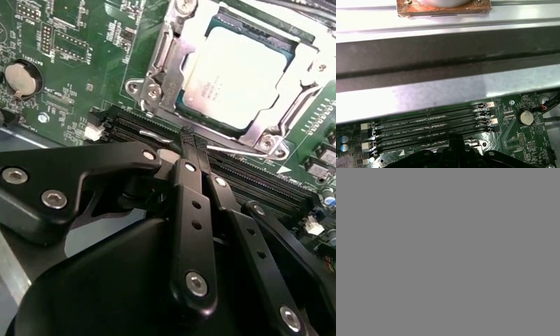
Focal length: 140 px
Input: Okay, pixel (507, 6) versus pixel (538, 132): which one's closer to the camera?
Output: pixel (538, 132)
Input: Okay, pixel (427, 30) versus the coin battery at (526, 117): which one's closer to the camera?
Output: coin battery at (526, 117)
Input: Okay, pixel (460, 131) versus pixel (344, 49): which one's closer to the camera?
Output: pixel (344, 49)
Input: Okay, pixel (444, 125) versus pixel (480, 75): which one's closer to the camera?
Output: pixel (480, 75)
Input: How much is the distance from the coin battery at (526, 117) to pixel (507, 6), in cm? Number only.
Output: 20.0
